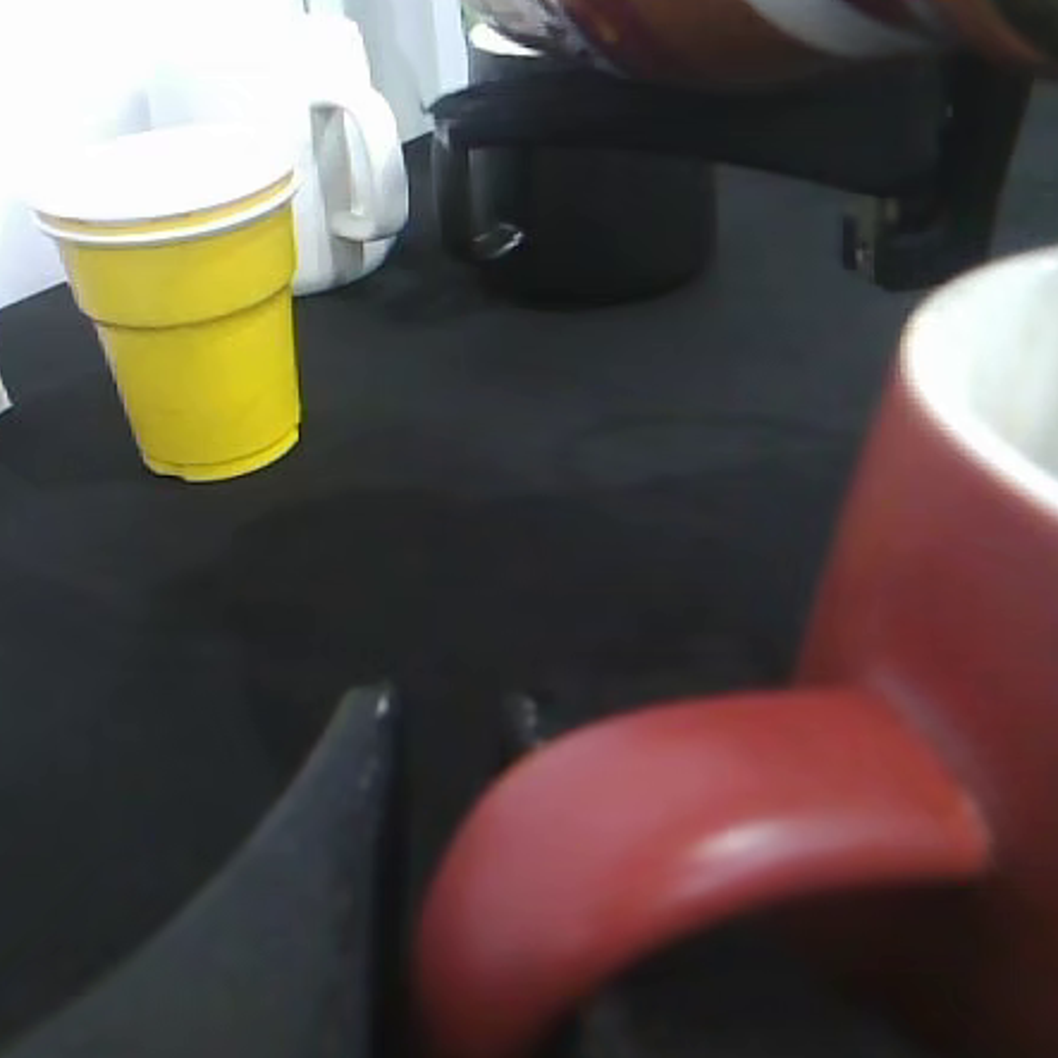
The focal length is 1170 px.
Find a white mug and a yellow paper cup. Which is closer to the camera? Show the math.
White mug: at (297, 82), depth ≈ 41.5 cm
Yellow paper cup: at (170, 223), depth ≈ 28.9 cm
Compare the depths: 28.9 < 41.5
Closer to the camera: yellow paper cup
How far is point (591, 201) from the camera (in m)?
0.388
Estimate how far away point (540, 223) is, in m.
0.395
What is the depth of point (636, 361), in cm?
36.6
